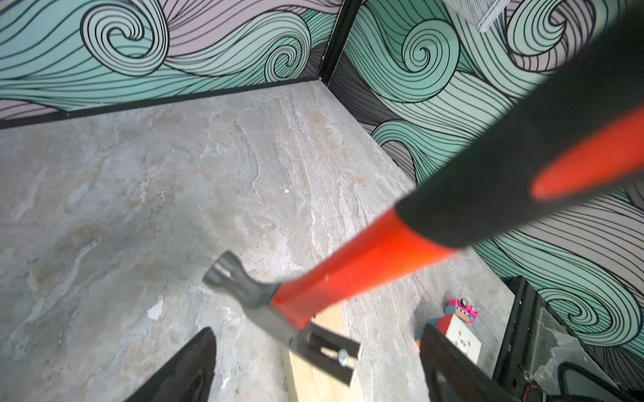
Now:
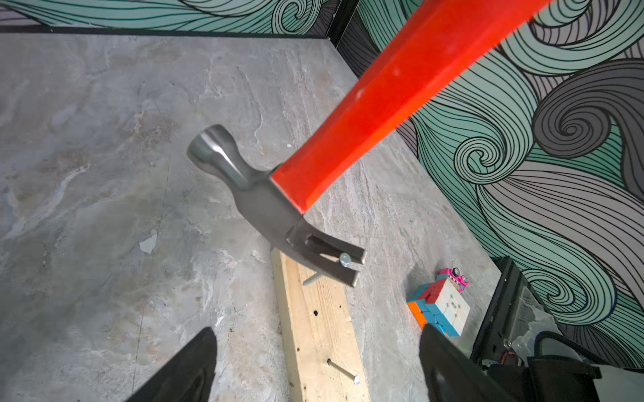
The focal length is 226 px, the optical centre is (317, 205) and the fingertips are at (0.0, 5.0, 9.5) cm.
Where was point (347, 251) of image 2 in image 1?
[344, 346]
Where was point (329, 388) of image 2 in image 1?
out of view
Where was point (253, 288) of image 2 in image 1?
[258, 343]
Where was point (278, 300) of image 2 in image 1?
[282, 356]
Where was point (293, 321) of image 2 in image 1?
[297, 382]
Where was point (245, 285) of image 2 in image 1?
[249, 342]
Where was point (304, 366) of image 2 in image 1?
out of view
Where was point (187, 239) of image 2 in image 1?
[191, 300]
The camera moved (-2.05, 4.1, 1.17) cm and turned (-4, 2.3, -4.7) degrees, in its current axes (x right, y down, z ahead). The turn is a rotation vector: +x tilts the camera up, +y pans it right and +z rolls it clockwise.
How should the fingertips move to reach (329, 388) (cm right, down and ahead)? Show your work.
Match in image 1: out of view, so can't triangulate
Depth: about 23.6 cm
Right of the camera: about 1.2 cm
Down from the camera: about 18.0 cm
Offset = (right, down, depth) - fingertips = (1.2, 18.0, 23.6) - (0.0, 5.0, 9.5) = (1.2, 13.0, 14.1) cm
Would closing now pinch that exact spot? no
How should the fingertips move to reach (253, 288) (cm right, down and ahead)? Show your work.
Match in image 1: (258, 343)
Lens distortion: small, but non-square pixels can throw off triangulation
Depth: about 28.1 cm
Right of the camera: about -7.9 cm
Down from the camera: about 9.7 cm
Offset = (right, down, depth) - fingertips = (-7.9, 9.7, 28.1) - (0.0, 5.0, 9.5) = (-7.9, 4.7, 18.6) cm
Would closing now pinch that exact spot? no
